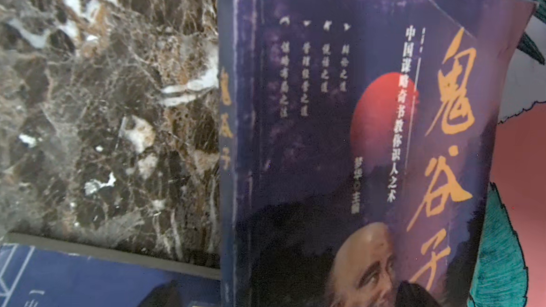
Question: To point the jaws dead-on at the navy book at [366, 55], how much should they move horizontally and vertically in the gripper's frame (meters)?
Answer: right 0.030 / up 0.057

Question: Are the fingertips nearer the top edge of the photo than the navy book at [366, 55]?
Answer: no

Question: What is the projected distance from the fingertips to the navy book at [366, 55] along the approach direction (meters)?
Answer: 0.047

